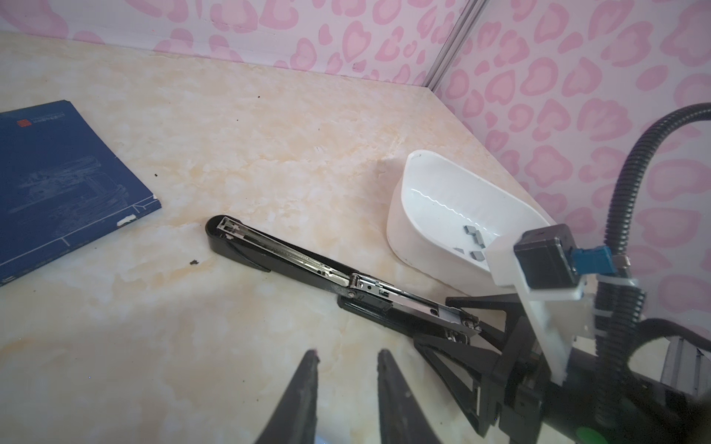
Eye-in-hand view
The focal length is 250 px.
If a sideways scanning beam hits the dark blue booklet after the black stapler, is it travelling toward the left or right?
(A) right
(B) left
(B) left

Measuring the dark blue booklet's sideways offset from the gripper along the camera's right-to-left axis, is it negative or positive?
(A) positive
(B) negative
(A) positive

